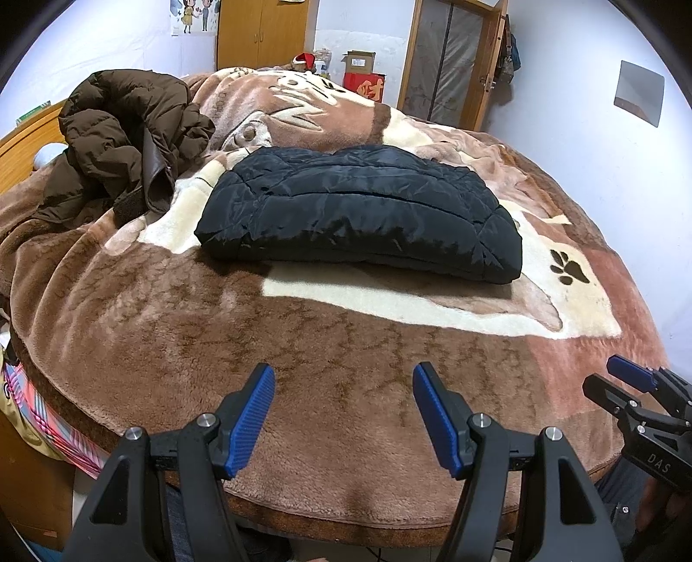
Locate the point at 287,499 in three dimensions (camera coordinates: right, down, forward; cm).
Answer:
(-4.4, 16.4, 16.6)

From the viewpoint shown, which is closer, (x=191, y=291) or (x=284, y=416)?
(x=284, y=416)

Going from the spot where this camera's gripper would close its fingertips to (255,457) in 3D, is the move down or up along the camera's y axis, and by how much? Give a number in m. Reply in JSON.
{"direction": "down", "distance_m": 0.100}

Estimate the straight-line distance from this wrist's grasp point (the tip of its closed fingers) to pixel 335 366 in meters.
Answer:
0.143

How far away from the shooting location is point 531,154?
1503 mm

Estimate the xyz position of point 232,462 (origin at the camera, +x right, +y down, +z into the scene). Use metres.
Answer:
(-0.031, 0.047, 0.060)

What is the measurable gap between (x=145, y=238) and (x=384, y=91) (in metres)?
2.754

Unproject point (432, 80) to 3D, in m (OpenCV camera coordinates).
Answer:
(1.015, -2.420, 2.103)

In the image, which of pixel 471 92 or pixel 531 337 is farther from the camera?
pixel 471 92

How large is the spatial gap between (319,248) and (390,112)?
0.675 metres

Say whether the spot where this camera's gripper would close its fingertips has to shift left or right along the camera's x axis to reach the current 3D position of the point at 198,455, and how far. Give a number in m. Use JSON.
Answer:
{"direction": "left", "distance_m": 0.040}

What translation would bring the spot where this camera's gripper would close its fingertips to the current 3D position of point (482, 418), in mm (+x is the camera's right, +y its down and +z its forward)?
(46, 5, -59)

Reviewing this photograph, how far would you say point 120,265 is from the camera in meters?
0.331

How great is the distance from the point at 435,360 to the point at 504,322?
0.144m

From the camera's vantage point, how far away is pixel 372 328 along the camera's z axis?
0.312 m

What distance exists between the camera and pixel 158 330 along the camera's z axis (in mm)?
252

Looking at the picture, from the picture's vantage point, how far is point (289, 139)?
58.6cm

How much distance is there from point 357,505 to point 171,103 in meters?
0.736

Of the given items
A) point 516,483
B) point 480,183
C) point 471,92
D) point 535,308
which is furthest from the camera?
point 471,92

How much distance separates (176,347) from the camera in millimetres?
240

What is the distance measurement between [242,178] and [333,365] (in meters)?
0.318

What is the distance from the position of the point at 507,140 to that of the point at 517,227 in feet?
7.026

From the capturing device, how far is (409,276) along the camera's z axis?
0.383m

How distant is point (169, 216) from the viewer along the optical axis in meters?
0.397

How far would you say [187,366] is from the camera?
22.6 cm

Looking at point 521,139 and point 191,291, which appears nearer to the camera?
point 191,291

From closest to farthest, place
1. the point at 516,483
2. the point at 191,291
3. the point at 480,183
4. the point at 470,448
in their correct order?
the point at 470,448 → the point at 516,483 → the point at 191,291 → the point at 480,183
